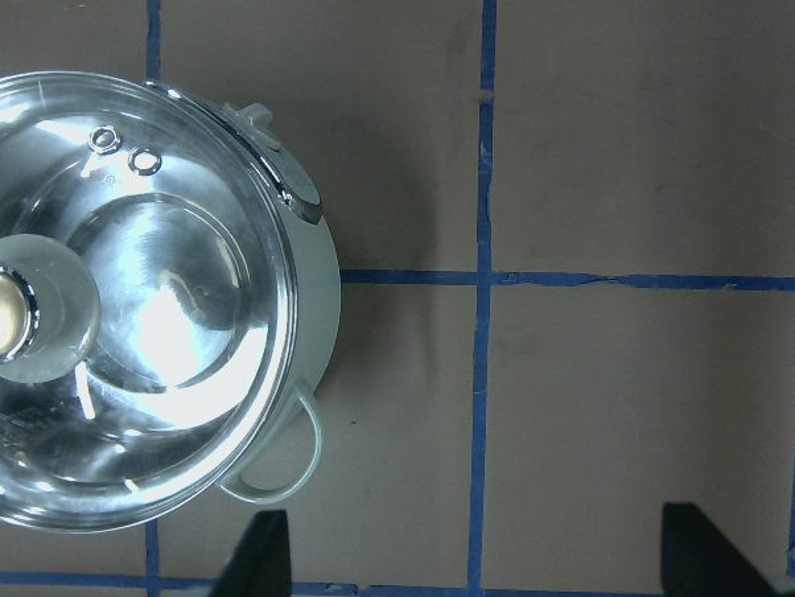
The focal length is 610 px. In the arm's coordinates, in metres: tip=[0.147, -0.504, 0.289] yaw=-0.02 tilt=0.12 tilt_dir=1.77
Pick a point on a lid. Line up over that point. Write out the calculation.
Lid: at (119, 169)
Where the gripper would land: (454, 378)
Error right in the image ≈ -0.192 m
Error up in the image ≈ 0.137 m
Image right, in the arm's axes = (cos(yaw), sin(yaw)) = (cos(-0.02), sin(-0.02)) = (1.000, -0.020)
Image up, in the arm's axes = (-sin(yaw), cos(yaw)) = (0.020, 1.000)
Move = error right × image right + error up × image up = -0.192 × (1.000, -0.020) + 0.137 × (0.020, 1.000) = (-0.189, 0.141) m
Target = tip + move = (0.147, -0.504) + (-0.189, 0.141) = (-0.042, -0.363) m
Length of the move = √((-0.189)² + 0.141²) = 0.236 m
Lined up to begin with (within 0.02 m)? 0.236 ≥ 0.02, so no
